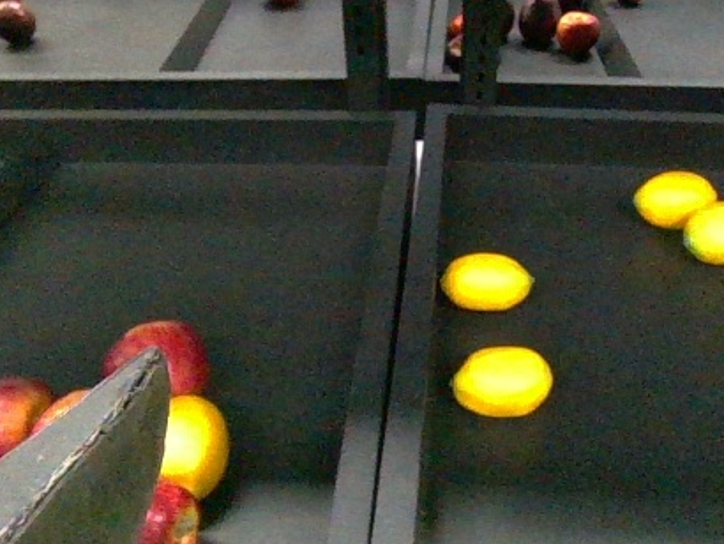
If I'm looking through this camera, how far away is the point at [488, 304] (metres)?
0.688 metres
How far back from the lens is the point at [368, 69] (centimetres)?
91.3 centimetres
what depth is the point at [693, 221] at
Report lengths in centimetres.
74.3 centimetres
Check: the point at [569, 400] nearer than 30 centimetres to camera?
nope
